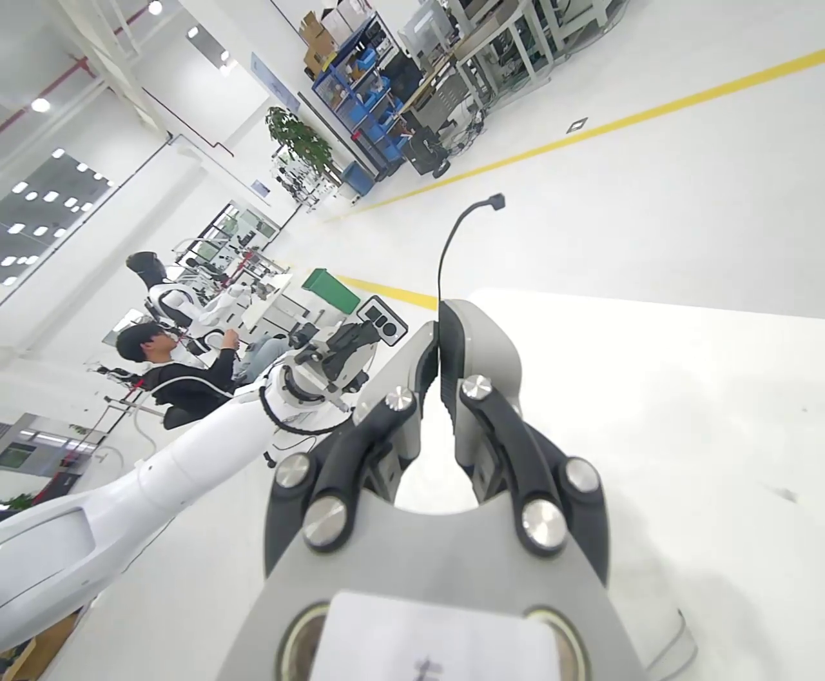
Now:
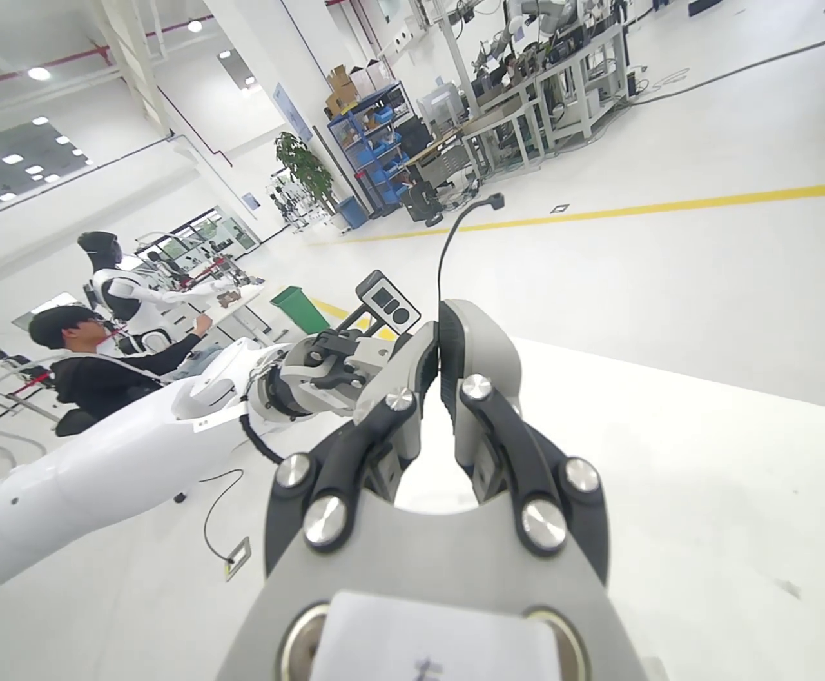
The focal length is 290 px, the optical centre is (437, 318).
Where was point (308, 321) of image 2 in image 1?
[340, 299]
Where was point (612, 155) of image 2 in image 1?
[635, 42]
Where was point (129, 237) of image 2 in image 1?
[166, 249]
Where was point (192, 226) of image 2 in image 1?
[215, 225]
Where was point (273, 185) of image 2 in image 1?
[276, 167]
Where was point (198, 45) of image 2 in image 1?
[165, 29]
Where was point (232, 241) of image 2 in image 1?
[254, 232]
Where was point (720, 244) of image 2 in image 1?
[770, 132]
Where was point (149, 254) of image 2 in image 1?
[187, 261]
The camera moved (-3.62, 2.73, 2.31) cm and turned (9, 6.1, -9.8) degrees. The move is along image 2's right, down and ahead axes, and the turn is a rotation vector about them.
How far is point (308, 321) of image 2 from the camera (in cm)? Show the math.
Match in image 1: (340, 299)
Lens distortion: small
Corrected for the turn = (340, 299) rotated by (-9, -6.1, 9.8) degrees = (306, 325)
Shift in y = 325 - 321 = 4 px, too small to triangulate
Depth ≈ 254.8 cm
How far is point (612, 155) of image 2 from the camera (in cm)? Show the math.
Match in image 1: (635, 42)
Lens distortion: small
Corrected for the turn = (635, 42) rotated by (-9, -6.1, 9.8) degrees = (607, 159)
Shift in x = 607 - 612 = -5 px, too small to triangulate
Depth ≈ 264.4 cm
